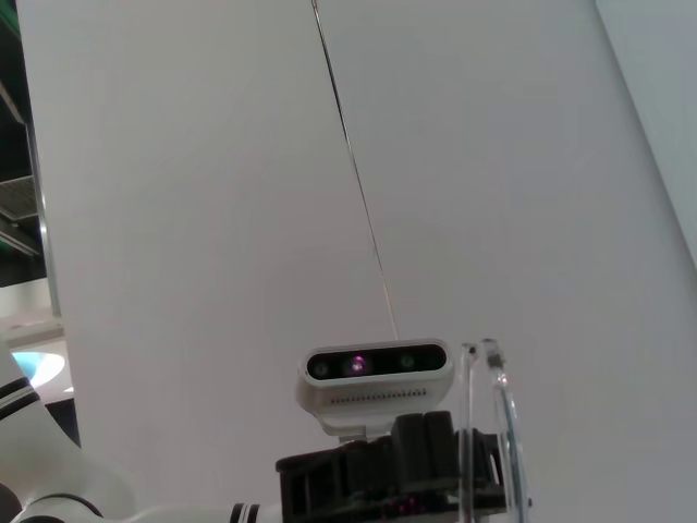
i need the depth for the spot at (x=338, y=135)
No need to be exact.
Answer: 77 centimetres
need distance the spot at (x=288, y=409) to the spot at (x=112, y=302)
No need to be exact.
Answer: 23 centimetres
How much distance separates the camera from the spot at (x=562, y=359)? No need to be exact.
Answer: 74 centimetres
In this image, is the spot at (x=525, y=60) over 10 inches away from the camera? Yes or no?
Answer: yes
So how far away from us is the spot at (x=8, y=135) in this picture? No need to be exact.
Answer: 198 centimetres
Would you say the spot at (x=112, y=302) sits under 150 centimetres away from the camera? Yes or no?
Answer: yes
